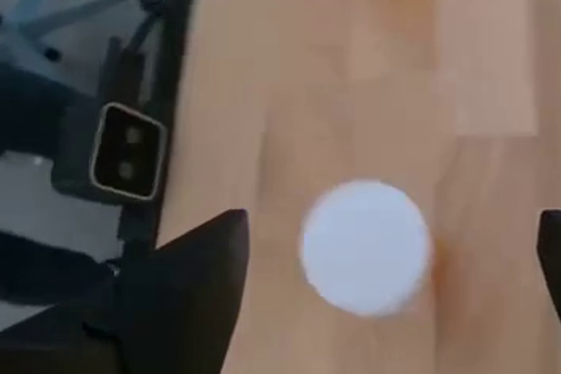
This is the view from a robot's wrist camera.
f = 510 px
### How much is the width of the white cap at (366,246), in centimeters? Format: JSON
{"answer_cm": 4.5}

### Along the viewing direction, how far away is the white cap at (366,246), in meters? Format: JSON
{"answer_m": 0.173}

